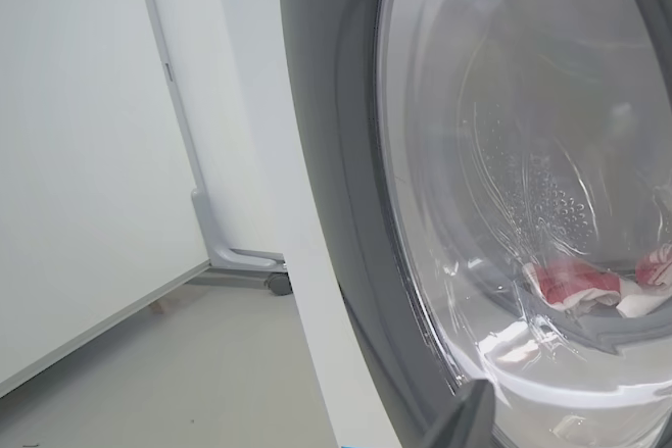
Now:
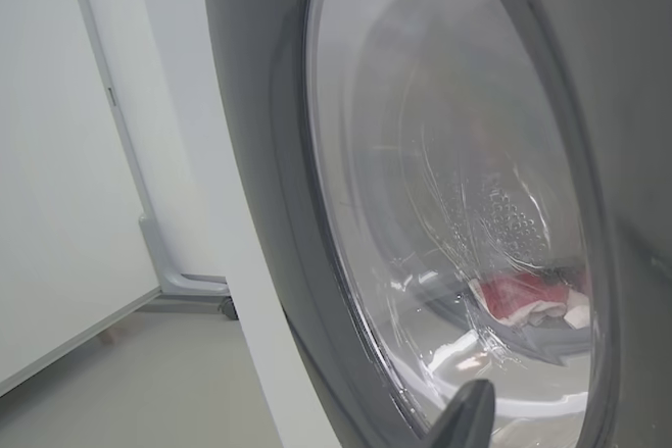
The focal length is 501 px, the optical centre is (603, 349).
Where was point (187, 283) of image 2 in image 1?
[236, 257]
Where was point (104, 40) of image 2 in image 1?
[162, 15]
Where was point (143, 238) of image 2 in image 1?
[194, 212]
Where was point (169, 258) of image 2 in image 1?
[219, 233]
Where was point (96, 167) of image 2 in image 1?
[152, 142]
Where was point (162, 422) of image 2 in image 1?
[210, 393]
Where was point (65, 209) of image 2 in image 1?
[122, 182]
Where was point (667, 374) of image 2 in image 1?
out of view
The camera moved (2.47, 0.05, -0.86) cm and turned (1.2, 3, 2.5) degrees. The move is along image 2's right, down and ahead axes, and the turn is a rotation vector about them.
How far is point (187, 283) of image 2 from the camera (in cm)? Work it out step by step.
In image 1: (236, 257)
Lens distortion: too large to triangulate
Estimated depth ≈ 112.6 cm
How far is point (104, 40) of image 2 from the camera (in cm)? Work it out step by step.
In image 1: (162, 15)
Lens distortion: too large to triangulate
Estimated depth ≈ 86.8 cm
